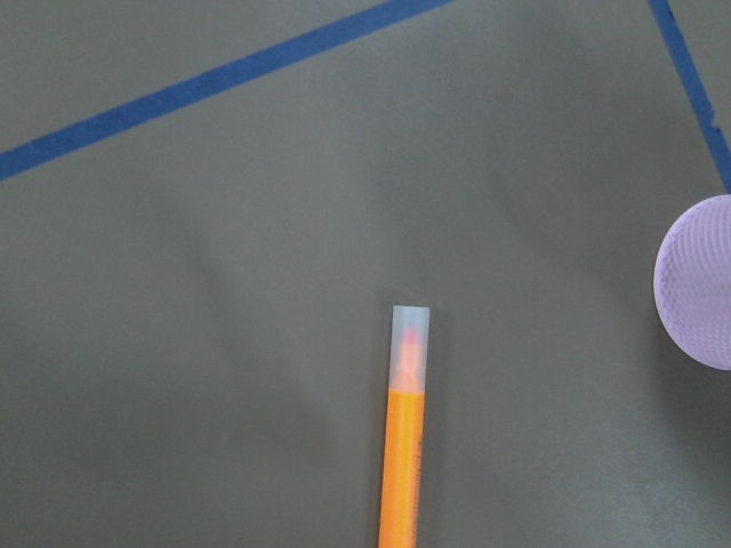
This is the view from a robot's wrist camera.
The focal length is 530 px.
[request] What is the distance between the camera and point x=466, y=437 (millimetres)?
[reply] ~236 millimetres
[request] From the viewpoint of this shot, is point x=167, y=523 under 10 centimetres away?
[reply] Nope
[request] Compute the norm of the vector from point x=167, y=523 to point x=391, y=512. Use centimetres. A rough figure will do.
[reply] ~9 centimetres
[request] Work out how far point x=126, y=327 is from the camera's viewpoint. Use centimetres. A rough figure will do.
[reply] ~22 centimetres
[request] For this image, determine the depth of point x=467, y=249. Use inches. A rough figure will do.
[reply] ~9 inches
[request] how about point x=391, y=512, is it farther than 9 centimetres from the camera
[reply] Yep
